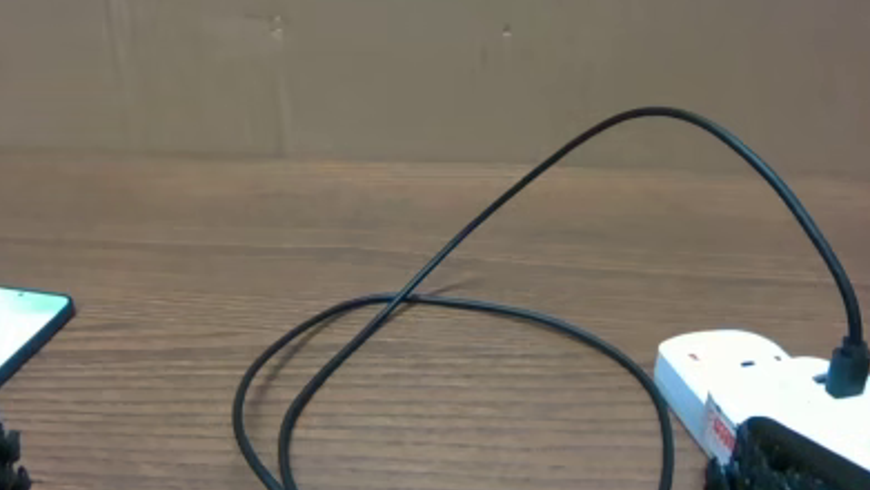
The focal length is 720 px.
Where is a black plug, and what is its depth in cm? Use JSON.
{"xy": [848, 366], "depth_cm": 27.4}
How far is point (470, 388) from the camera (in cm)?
37.5
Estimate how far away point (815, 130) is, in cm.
58.9
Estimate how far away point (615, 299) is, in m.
0.445
